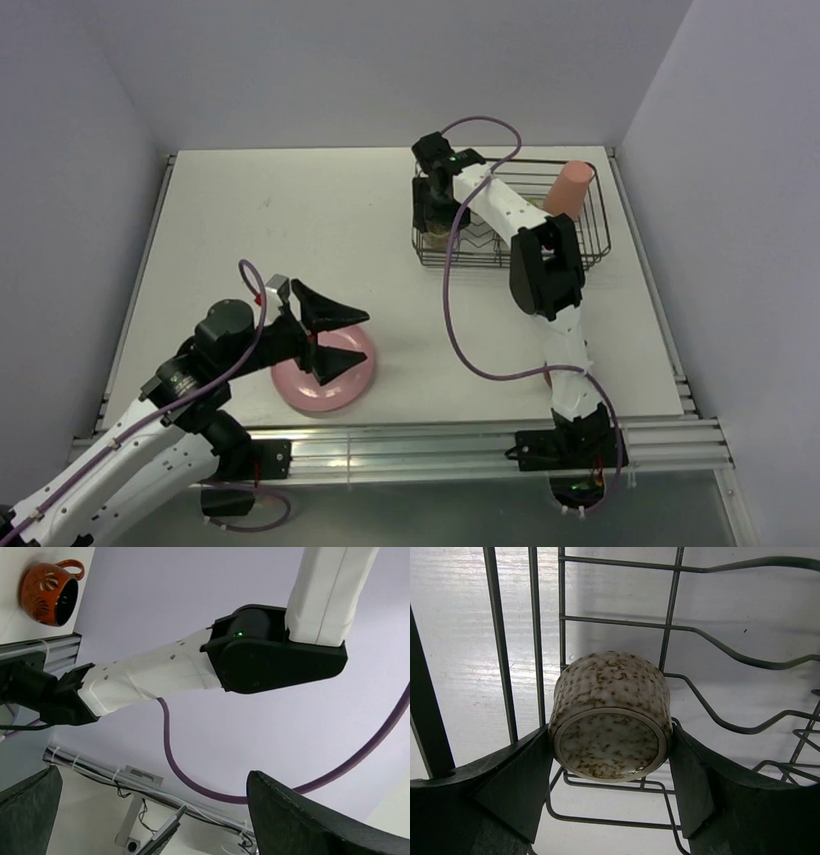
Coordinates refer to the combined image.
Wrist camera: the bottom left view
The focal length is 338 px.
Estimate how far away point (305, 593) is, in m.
0.299
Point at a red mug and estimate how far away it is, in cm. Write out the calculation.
Pixel: (51, 593)
Edge pixels: (39, 623), (56, 563)
Size in pixels = √((56 - 39)² + (623 - 563)²) = 62 px
Actual size ≈ 8.4 cm
Distance = focal length × actual size / size in pixels = 338 × 8.4 / 62 = 45.8 cm
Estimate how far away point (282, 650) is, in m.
0.319
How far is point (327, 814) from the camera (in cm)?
9.2
